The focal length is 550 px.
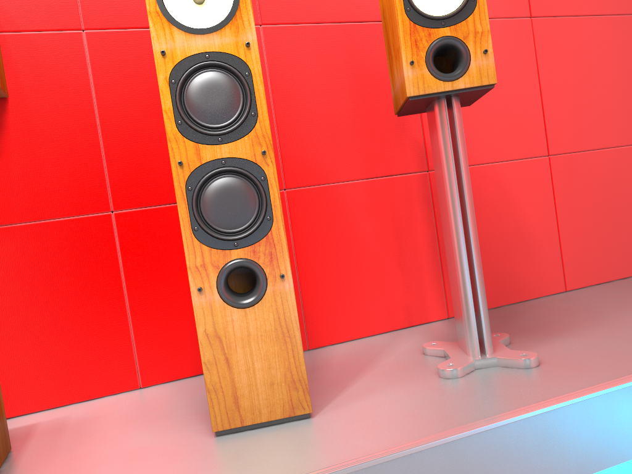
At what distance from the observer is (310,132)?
170cm

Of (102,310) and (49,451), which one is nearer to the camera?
(49,451)

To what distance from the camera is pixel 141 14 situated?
154cm

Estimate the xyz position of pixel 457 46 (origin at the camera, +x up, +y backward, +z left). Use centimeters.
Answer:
(42, -122, -32)

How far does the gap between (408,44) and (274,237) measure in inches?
21.1

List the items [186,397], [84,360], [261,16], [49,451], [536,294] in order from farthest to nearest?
[536,294]
[261,16]
[84,360]
[186,397]
[49,451]

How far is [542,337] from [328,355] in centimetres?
59

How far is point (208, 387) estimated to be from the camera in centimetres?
109

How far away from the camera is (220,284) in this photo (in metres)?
1.08

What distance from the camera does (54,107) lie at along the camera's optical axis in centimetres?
147

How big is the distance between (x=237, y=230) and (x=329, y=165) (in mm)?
690

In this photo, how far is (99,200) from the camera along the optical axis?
4.92ft

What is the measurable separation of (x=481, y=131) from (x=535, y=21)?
467 millimetres

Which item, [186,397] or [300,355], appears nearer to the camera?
[300,355]

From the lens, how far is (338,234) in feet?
5.65

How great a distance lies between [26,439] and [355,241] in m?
1.03

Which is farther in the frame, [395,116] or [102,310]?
[395,116]

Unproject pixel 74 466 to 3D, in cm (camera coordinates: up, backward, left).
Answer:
(-44, -105, 46)

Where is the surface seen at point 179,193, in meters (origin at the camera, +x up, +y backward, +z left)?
(0.09, -1.07, 0.27)

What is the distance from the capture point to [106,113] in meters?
1.51

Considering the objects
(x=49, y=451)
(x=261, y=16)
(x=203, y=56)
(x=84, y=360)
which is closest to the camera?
(x=203, y=56)

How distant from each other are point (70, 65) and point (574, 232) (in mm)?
1761

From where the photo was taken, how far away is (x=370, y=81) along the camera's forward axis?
176 cm
